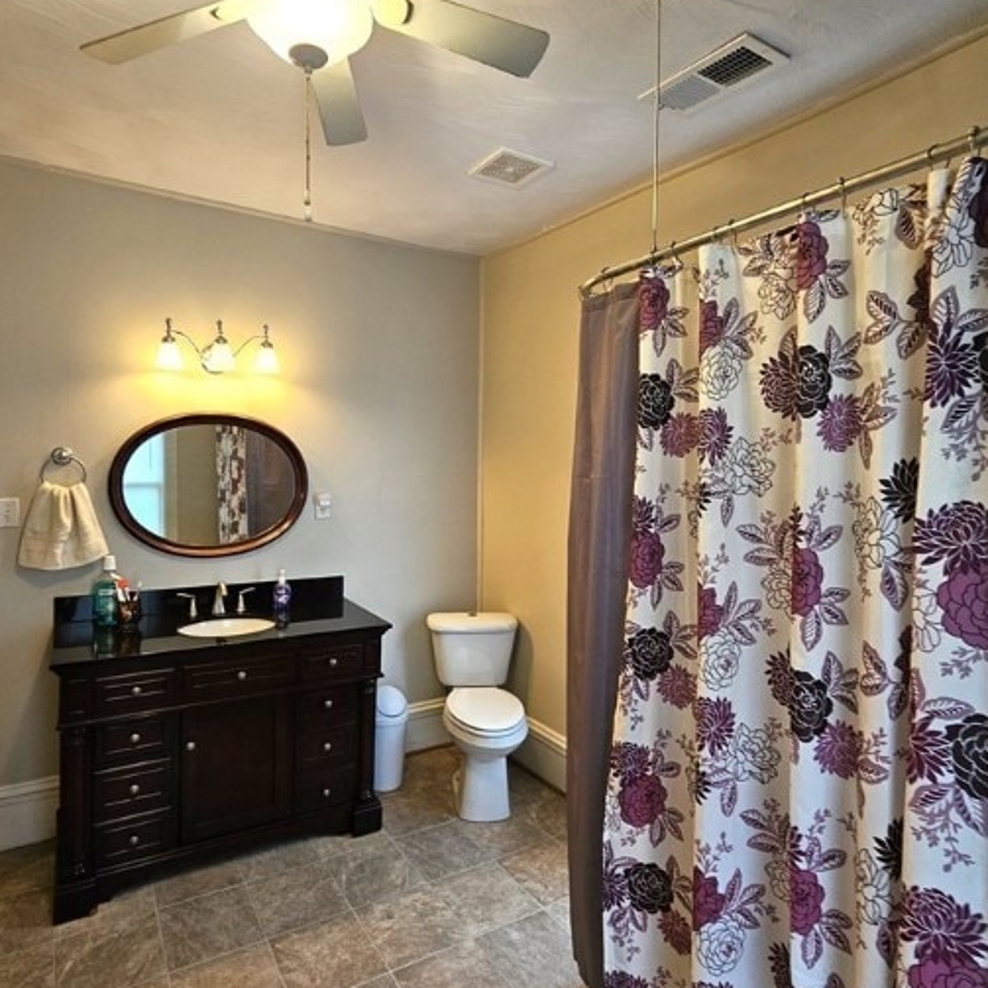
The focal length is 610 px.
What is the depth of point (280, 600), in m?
2.701
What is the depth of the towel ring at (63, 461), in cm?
239.9
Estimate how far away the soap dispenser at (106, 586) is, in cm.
238.7
